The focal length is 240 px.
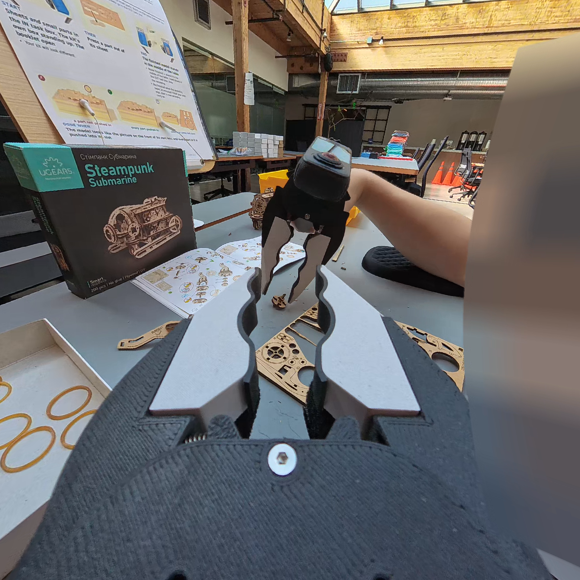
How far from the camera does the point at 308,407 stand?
20.5 centimetres

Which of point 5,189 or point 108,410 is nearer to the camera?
point 108,410

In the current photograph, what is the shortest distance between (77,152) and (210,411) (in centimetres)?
33.6

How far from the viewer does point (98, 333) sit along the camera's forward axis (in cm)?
26.4

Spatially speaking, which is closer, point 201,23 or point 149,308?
point 149,308

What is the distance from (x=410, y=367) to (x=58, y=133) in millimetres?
490

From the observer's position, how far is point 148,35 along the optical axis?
436mm

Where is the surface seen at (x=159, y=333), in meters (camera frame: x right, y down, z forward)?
(-0.137, 0.046, 0.255)

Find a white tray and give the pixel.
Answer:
(75,357)

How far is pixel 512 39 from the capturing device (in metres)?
4.882

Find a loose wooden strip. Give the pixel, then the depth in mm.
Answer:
(144, 337), 252 mm

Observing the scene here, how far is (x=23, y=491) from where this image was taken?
14.8 centimetres

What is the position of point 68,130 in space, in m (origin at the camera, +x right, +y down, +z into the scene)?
(-0.303, -0.217, 0.333)

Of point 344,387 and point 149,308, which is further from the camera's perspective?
point 149,308

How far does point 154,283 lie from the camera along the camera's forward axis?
1.148ft

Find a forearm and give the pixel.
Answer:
(414, 226)

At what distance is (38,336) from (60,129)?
0.928 feet

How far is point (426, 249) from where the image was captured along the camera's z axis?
0.369m

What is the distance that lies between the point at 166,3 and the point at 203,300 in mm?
6071

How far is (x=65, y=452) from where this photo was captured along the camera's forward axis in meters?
0.167
